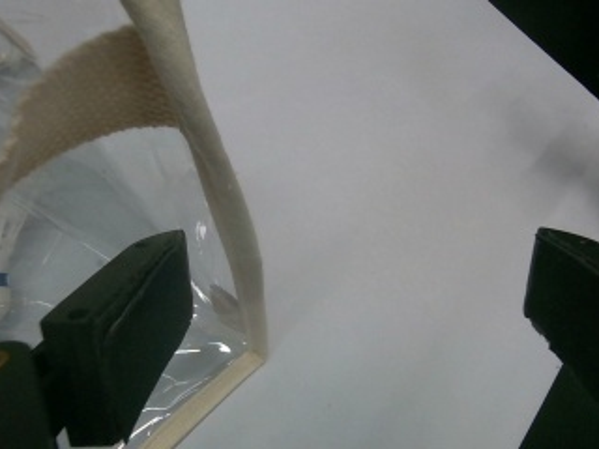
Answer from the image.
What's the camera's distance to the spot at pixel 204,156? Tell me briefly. I'd say 8.7 centimetres.
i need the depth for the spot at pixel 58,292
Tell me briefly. That's 20.4 centimetres.
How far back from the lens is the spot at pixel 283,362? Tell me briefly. Roughly 22.4 centimetres.
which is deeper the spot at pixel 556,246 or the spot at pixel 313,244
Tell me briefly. The spot at pixel 313,244 is more distant.
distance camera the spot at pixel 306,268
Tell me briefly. Maybe 25.7 centimetres.
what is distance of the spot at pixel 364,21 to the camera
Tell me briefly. 42.5 centimetres, roughly.
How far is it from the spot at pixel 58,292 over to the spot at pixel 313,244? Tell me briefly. Somewhere around 14.4 centimetres.
